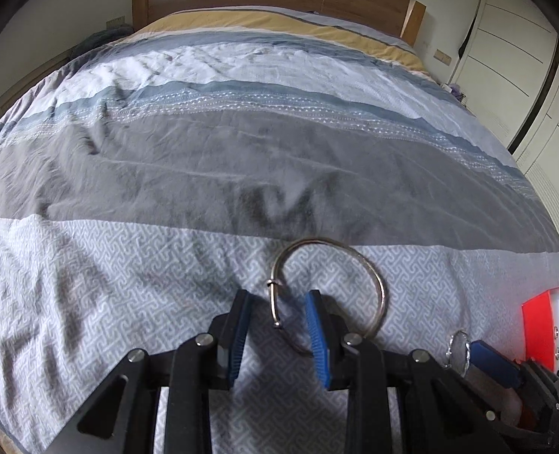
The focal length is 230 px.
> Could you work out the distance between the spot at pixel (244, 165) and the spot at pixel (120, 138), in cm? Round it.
about 13 cm
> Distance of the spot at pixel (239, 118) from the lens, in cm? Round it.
about 20 cm
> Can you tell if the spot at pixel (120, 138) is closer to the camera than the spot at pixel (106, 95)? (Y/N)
Y
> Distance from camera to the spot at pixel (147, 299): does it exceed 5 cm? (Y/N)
Y
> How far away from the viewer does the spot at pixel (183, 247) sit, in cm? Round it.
about 11 cm
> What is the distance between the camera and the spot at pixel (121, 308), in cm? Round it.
about 9 cm
